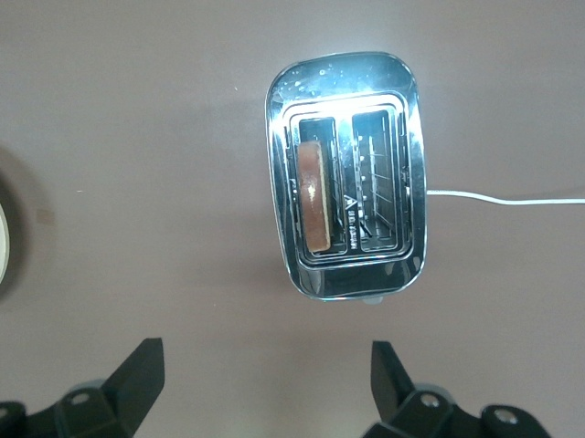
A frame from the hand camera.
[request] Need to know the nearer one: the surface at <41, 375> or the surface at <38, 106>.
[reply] The surface at <38, 106>
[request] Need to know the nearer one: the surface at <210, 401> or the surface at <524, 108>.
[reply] The surface at <524, 108>
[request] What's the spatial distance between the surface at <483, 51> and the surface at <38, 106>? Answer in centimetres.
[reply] Approx. 65.6 centimeters
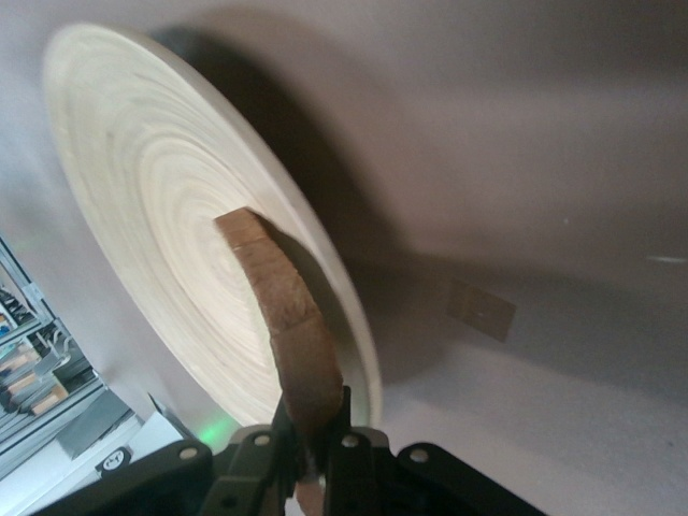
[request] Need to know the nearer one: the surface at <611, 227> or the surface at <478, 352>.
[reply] The surface at <611, 227>
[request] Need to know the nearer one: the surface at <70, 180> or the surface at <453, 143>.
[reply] The surface at <453, 143>
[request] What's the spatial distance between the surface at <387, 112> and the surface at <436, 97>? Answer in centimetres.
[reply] Approx. 2.3 centimeters
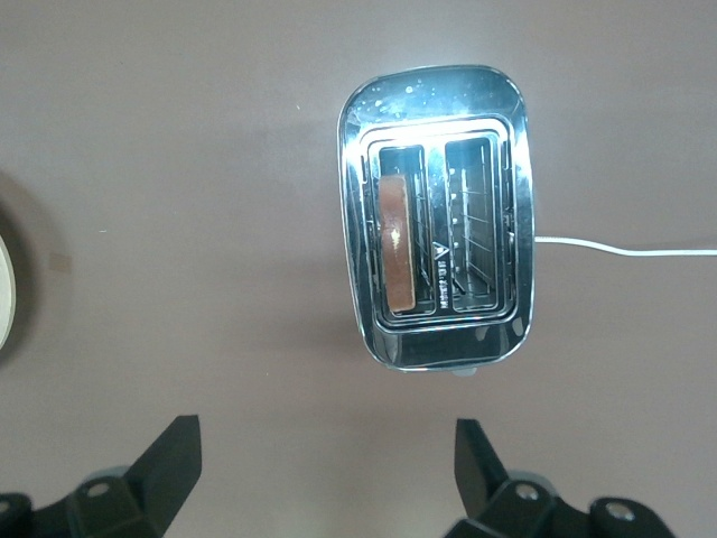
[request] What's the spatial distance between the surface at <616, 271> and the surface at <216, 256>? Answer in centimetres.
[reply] Approx. 50.3 centimeters
